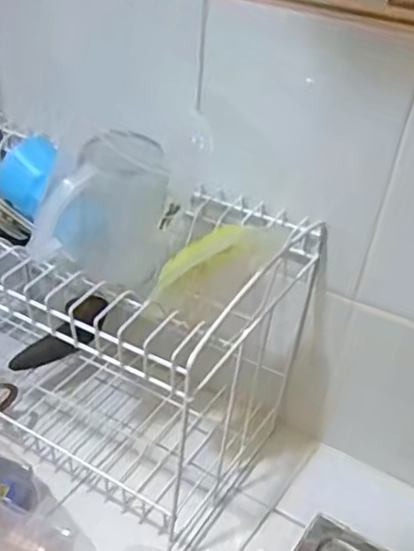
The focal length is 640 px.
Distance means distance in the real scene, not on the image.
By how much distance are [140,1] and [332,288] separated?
32.8 cm

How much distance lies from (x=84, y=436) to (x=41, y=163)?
0.33 metres

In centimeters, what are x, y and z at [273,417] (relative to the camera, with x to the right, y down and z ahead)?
(8.4, 18.1, 79.1)

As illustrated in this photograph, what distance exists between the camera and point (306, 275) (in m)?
0.68

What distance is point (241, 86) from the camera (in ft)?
2.09

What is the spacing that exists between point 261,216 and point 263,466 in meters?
0.31

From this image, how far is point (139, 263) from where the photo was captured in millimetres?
642

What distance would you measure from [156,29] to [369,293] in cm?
32.6

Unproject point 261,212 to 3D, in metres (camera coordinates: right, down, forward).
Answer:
(0.053, -0.059, 0.664)

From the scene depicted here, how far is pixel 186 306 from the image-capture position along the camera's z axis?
625mm

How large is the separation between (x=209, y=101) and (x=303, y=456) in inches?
16.94

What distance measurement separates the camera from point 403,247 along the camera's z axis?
0.63 m

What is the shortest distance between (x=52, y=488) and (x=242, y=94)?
0.47 metres

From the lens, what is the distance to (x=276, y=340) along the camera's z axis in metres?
0.77

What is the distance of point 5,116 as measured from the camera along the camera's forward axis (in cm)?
80.2

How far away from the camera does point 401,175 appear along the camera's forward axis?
1.916 ft

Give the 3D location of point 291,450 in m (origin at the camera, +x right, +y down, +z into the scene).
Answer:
(0.107, 0.224, 0.786)

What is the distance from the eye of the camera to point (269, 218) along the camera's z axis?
2.124 ft
